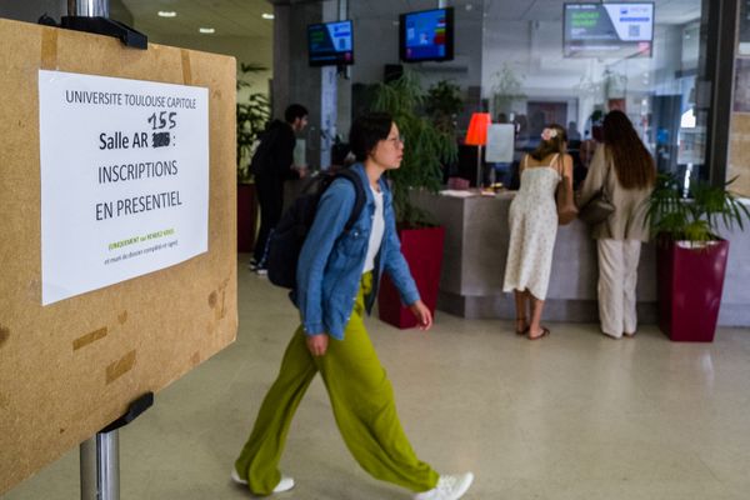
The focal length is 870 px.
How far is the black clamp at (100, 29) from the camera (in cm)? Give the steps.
Edges: (42, 15), (148, 42)
Physical size ≈ 13.5 cm
Size in the image = √((148 − 42)² + (42 − 15)²) = 109 px
Distance = focal length × physical size ÷ size in the image = 870 × 13.5 ÷ 109 = 107.8 cm
